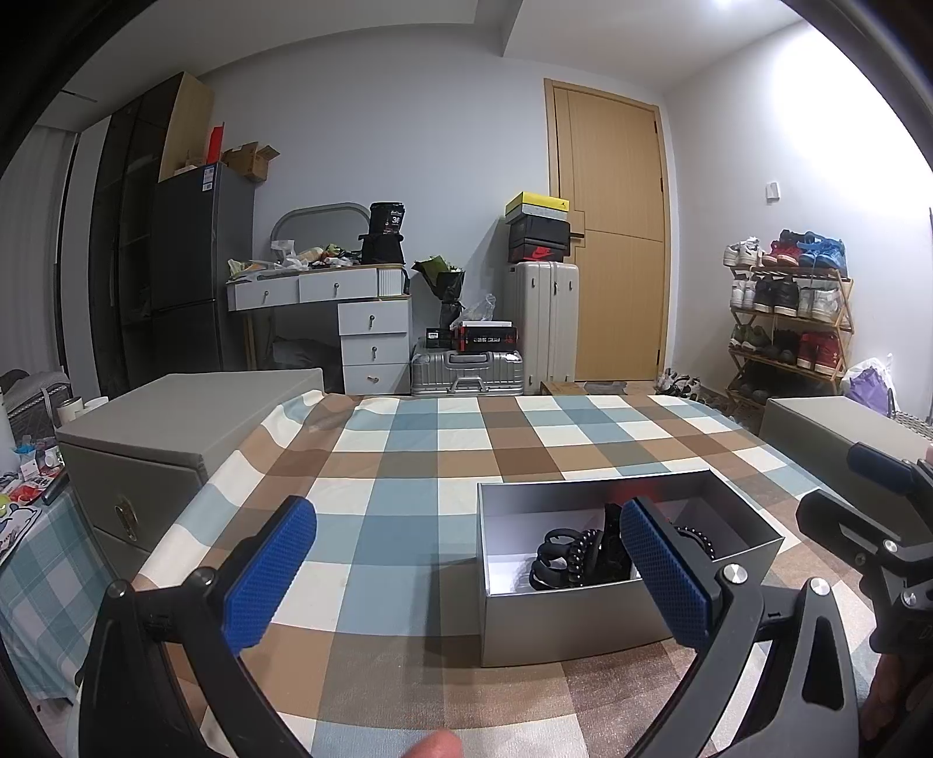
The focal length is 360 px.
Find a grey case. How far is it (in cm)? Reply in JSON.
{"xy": [438, 372], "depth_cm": 148.5}
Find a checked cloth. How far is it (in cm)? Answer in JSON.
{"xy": [367, 656], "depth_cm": 15.5}
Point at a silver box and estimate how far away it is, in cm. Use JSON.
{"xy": [526, 625], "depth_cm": 14.0}
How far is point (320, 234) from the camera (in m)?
1.802
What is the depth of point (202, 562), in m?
0.202
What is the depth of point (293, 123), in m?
1.597
